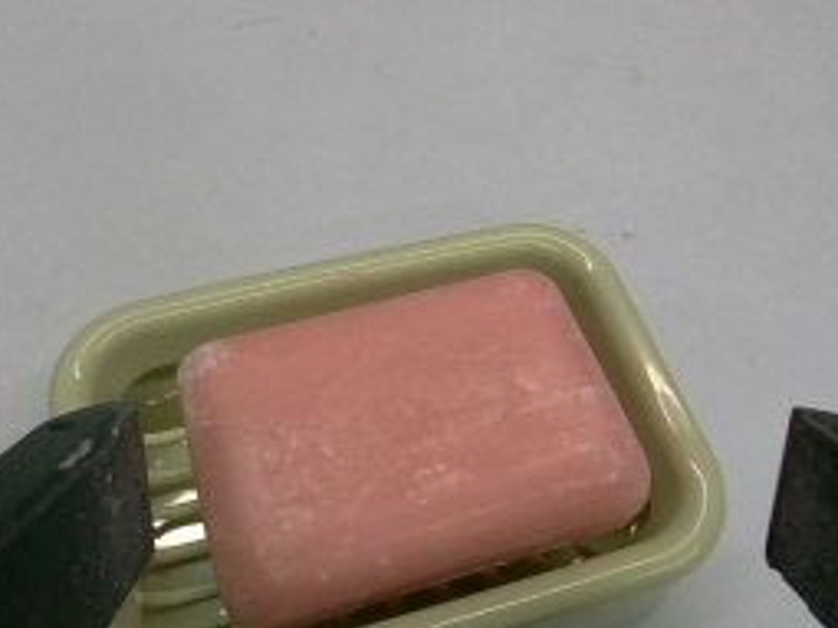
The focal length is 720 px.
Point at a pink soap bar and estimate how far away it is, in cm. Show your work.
Pixel: (415, 445)
Opposite edges: (203, 502), (604, 375)
Size in pixels = sqrt((604 - 203)^2 + (502 - 375)^2) = 421 px
Actual size: about 7.4 cm
Distance = focal length * actual size / size in pixels = 720 * 7.4 / 421 = 12.7 cm
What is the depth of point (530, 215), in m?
0.206
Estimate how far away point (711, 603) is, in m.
0.155
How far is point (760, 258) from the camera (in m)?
0.201
